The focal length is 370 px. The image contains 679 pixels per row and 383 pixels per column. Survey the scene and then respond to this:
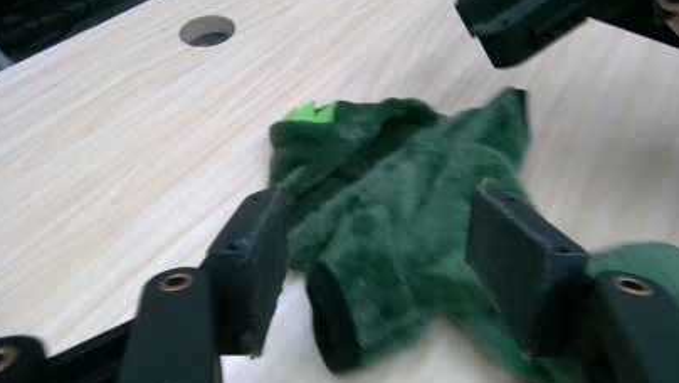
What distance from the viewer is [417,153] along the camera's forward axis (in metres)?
0.207

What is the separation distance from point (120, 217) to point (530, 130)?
28.8 centimetres

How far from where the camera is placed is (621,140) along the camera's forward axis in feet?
0.872

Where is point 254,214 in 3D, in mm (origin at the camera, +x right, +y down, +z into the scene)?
(-20, 5, 86)

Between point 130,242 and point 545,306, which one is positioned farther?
point 130,242

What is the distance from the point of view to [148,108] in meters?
0.277

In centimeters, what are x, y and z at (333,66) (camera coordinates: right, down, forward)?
(-0.5, -10.5, 30.7)

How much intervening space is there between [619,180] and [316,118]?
210 mm

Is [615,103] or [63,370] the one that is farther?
[615,103]

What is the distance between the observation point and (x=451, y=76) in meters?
0.303

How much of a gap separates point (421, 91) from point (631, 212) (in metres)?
0.167

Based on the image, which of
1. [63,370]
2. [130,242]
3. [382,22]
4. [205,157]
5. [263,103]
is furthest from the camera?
[382,22]

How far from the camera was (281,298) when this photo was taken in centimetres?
19.8

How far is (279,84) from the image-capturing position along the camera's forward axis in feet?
0.963

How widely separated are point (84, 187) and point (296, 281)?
154 millimetres

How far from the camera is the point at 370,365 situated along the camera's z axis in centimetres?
17.9

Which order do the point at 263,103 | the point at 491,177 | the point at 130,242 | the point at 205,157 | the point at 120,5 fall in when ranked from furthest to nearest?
the point at 120,5 > the point at 263,103 > the point at 205,157 > the point at 130,242 > the point at 491,177

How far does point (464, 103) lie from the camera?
28.5cm

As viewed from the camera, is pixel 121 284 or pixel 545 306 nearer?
pixel 545 306

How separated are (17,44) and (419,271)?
1.869 meters

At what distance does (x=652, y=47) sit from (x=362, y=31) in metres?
0.268

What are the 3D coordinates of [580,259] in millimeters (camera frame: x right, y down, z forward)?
(46, 13, 68)

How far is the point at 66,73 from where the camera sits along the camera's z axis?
0.299 m
